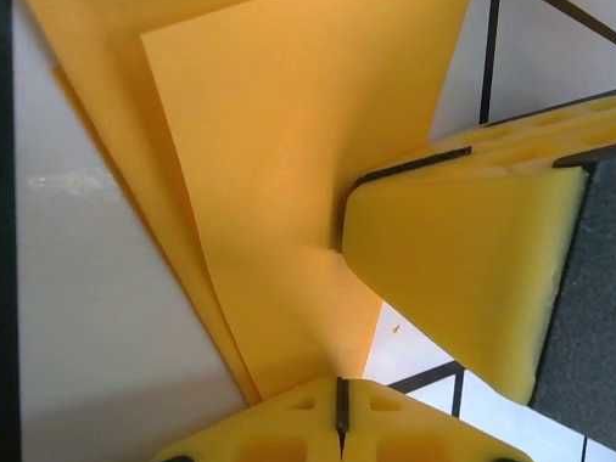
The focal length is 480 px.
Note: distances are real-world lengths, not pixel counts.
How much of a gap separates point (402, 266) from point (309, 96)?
32 millimetres

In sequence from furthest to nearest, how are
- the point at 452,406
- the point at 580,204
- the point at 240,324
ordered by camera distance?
the point at 452,406, the point at 240,324, the point at 580,204

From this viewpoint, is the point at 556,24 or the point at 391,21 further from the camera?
the point at 556,24

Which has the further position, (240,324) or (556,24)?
(556,24)

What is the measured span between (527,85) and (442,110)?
3.9 centimetres

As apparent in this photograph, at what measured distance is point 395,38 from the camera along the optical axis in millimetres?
89

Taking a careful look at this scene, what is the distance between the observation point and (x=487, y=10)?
11.1 centimetres

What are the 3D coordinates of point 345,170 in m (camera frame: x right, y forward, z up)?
(0.007, 0.088, 0.011)

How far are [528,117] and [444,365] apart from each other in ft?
0.208

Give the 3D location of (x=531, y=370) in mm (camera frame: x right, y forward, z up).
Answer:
(31, 66, -20)

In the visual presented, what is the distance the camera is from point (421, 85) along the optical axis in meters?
0.096

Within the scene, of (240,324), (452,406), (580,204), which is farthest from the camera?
(452,406)

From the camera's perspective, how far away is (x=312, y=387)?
0.284 feet

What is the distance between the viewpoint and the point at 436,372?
0.119 m

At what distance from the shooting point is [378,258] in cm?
8.2

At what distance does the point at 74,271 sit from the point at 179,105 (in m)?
0.026

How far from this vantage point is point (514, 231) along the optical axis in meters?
0.062

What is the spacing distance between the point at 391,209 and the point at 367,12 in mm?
35

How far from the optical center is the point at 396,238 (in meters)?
0.078

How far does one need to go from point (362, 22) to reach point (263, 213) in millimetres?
38

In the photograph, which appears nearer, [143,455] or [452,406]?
[143,455]

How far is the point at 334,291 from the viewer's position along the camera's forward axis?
92 millimetres

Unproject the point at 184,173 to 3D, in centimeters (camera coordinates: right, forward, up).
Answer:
(-1.7, 6.9, 0.8)
